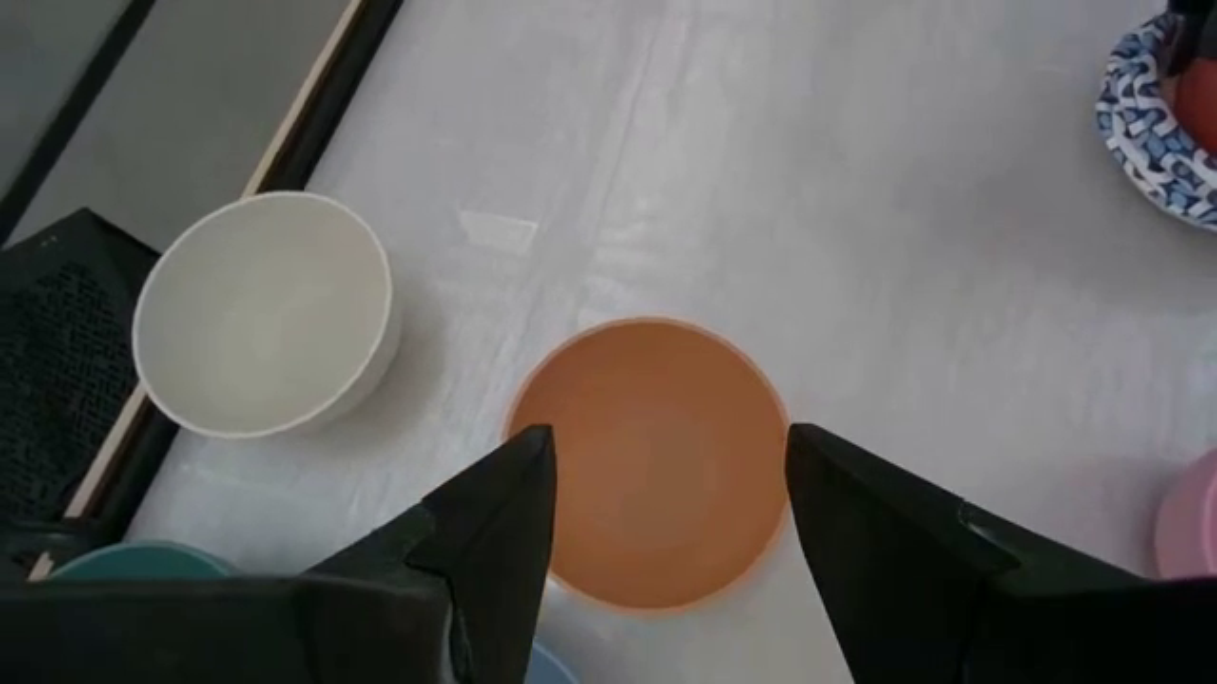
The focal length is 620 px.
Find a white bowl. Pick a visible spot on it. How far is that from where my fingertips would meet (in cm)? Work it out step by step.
Where the fingertips would meet: at (671, 455), depth ≈ 11.0 cm
White bowl: at (269, 322), depth ≈ 40.5 cm
Ahead = object depth - fingertip depth = 40.5 - 11.0 = 29.5 cm
Right of the fingertips ≈ -23.9 cm
Down from the fingertips ≈ -3.6 cm
Total distance = sqrt(ahead^2 + right^2 + down^2) = sqrt(29.5^2 + (-23.9)^2 + (-3.6)^2) = 38.1 cm
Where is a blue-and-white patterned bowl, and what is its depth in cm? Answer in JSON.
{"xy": [1160, 154], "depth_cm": 36.6}
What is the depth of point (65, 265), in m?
0.780
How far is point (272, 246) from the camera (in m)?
0.388
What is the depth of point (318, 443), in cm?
39.3
